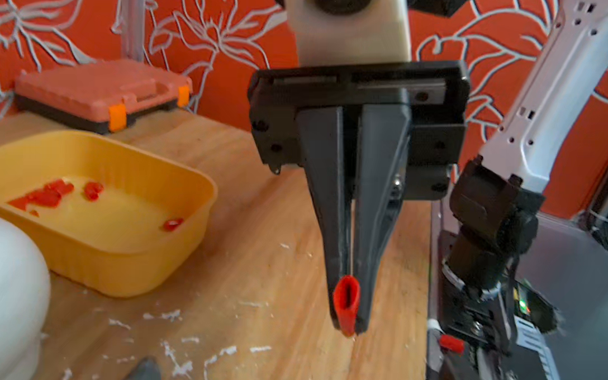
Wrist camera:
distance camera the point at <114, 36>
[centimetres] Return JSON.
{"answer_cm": 82.8}
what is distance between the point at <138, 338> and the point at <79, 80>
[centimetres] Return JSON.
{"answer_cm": 52.3}
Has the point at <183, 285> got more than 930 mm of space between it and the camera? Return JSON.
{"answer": false}
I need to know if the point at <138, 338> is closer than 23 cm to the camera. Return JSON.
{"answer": false}
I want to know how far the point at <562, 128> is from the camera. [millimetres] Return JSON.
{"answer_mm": 383}
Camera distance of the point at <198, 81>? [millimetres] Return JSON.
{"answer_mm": 876}
